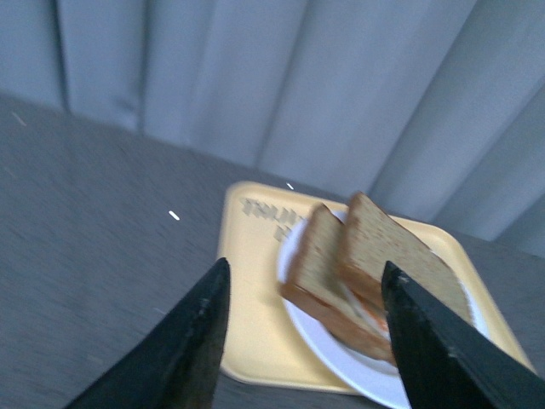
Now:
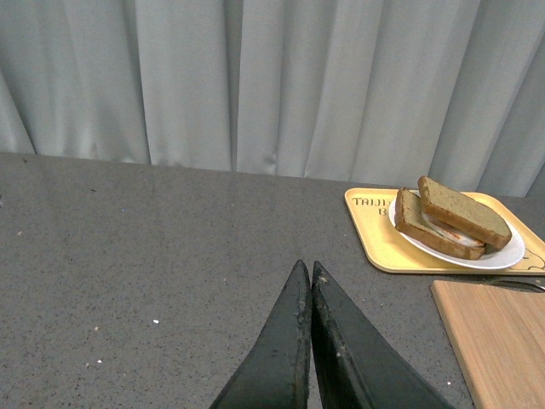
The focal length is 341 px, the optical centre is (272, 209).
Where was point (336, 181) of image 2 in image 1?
[233, 163]
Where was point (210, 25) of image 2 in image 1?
out of view
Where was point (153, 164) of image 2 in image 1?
out of view
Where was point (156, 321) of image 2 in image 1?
out of view
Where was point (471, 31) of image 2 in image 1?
out of view
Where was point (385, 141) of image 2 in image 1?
[317, 117]
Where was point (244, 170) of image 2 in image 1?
[82, 111]
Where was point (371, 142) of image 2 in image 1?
[295, 114]
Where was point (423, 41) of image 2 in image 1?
out of view
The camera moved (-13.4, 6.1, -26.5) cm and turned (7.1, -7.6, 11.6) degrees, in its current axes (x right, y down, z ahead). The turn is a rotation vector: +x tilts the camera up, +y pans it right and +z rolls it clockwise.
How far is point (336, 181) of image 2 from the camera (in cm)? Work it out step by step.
Same point in image 1: (233, 163)
Lens distortion: small
Corrected for the turn = (233, 163) rotated by (-7.1, 7.6, -11.6) degrees = (274, 210)
Parallax in x = 274 − 336 = -62 px
Pixels from centre = 274 − 272 = 2 px
Depth = (focal length × move right − pixels from centre × move ahead) / parallax = (341 × (-13.4) − 2 × (-26.5)) / (-62) = (-4569.4 − (-53)) / (-62) = -4516.4 / (-62) = 72.8 cm
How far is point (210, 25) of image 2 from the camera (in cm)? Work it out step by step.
Same point in image 1: out of view, so can't triangulate
Estimated depth ≈ 57.5 cm
